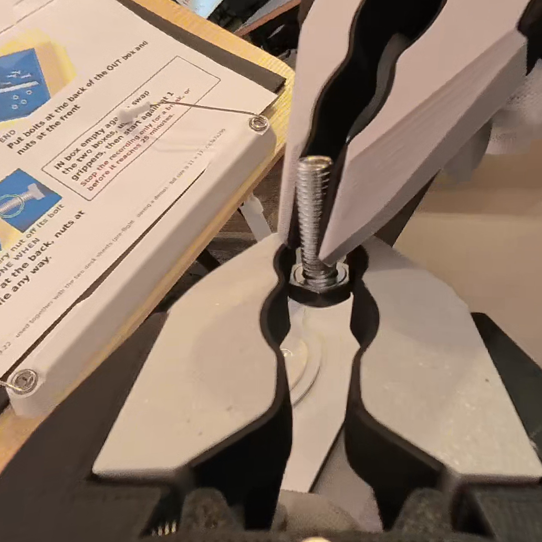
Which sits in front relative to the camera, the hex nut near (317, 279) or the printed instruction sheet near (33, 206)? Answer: The hex nut.
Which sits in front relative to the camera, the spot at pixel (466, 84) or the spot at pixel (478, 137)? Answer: The spot at pixel (466, 84).
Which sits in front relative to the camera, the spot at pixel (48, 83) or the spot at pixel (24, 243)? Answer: The spot at pixel (24, 243).
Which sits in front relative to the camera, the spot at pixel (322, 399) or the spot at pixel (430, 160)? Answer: The spot at pixel (430, 160).
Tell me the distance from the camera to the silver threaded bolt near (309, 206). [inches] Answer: 4.1 inches.
